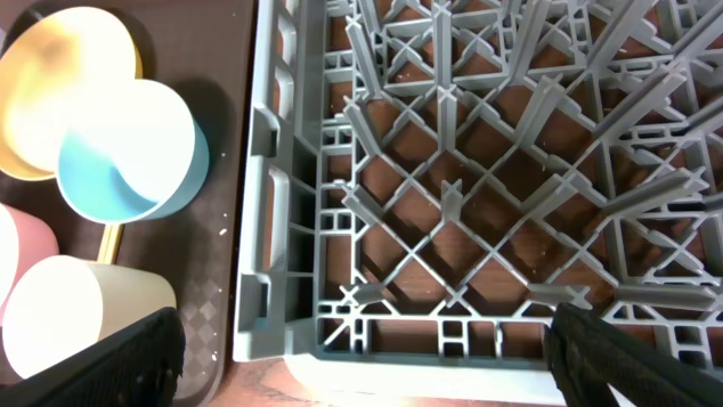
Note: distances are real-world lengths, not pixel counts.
The distance of point (542, 147) from point (622, 259) is about 3.5 inches.
Relative to point (497, 375), point (577, 54) is further back by 1.7 inches.
The range from the camera to point (311, 251) is 10.9 inches.
Point (622, 259) lies at roughly 9.2 inches from the camera.
